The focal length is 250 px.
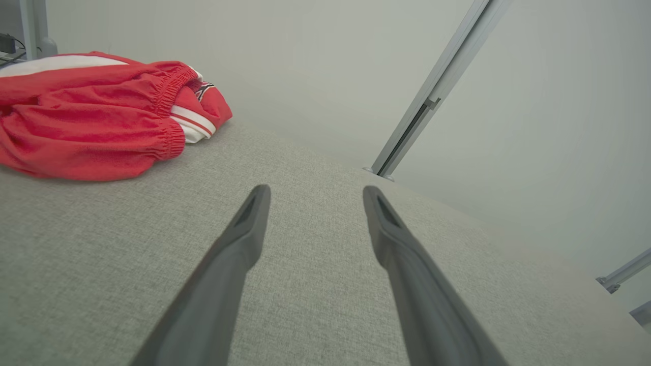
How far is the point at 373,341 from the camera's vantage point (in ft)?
0.63

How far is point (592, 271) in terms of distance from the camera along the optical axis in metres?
0.90

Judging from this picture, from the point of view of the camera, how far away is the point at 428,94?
0.66 m

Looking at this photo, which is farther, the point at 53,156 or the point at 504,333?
the point at 504,333

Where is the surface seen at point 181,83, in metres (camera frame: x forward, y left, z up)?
(0.288, 0.167, 0.106)

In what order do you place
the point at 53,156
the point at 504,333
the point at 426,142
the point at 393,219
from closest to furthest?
the point at 393,219, the point at 53,156, the point at 504,333, the point at 426,142

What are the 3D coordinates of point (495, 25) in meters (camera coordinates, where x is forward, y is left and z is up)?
(0.564, -0.396, 0.348)

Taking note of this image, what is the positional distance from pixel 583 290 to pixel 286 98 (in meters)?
0.74

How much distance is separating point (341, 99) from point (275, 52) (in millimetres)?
206

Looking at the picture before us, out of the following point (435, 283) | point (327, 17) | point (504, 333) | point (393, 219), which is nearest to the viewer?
point (435, 283)

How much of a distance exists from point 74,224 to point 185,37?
0.62m

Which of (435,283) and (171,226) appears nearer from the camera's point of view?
(435,283)

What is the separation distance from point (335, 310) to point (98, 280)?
16.7 centimetres

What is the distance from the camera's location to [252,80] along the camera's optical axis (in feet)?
2.20

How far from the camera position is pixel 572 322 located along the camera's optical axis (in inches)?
12.22

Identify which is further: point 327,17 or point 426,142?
point 426,142

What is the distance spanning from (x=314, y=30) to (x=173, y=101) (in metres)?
0.44

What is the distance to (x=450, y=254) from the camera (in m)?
0.32

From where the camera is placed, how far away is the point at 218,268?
0.07m

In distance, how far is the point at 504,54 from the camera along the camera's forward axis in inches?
23.37

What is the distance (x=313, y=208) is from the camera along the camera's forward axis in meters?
0.29

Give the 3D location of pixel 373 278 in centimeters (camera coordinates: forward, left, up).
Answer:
(24.1, -4.7, -10.1)

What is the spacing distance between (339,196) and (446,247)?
160 mm
